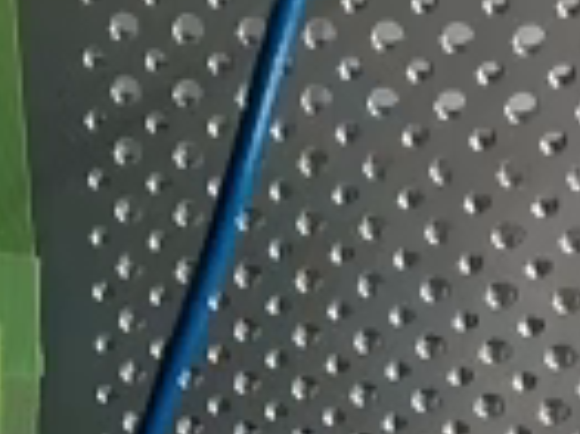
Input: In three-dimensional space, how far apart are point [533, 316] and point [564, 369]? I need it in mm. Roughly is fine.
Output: 20 mm
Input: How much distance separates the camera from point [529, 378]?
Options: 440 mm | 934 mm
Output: 440 mm
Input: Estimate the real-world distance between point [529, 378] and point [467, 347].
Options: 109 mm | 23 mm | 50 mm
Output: 23 mm
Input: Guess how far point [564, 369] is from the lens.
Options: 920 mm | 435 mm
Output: 435 mm
